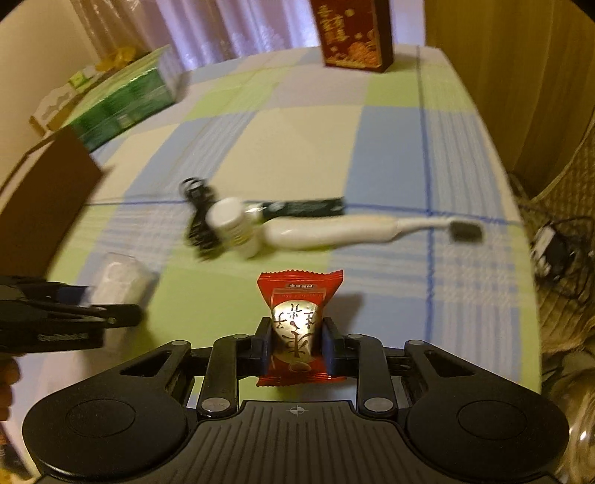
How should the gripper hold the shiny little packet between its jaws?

Gently, so it isn't crushed or torn

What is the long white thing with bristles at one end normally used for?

Brushing teeth

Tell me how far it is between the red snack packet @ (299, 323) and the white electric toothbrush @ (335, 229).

roughly 100 mm

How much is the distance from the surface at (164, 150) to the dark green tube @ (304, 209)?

roughly 264 mm

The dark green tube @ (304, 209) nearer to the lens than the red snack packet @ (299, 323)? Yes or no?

no

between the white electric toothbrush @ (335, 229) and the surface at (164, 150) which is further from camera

the surface at (164, 150)

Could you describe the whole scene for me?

A black gripper is reaching over a table covered with a blue, green and cream checked cloth, with a small red and gold packet between its jaws. Behind the packet are a white toothbrush, a small white bottle, a dark tube and a bundled black cable. Farther back are a green plastic-wrapped pack and a dark red box, with a pale curtain beyond the table.

